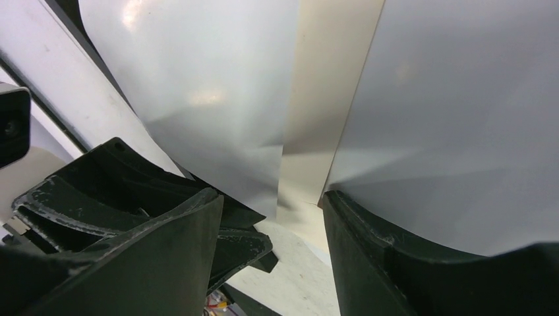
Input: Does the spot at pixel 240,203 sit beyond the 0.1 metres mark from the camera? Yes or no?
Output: Yes.
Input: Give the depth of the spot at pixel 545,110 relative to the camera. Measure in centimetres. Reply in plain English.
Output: The camera is separated from the spot at pixel 545,110 by 7.0 centimetres.
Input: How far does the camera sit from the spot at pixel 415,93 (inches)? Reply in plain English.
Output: The estimated depth of the spot at pixel 415,93 from the camera is 3.4 inches.
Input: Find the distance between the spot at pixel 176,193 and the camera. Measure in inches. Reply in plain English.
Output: Along the camera's viewing axis, the spot at pixel 176,193 is 7.3 inches out.
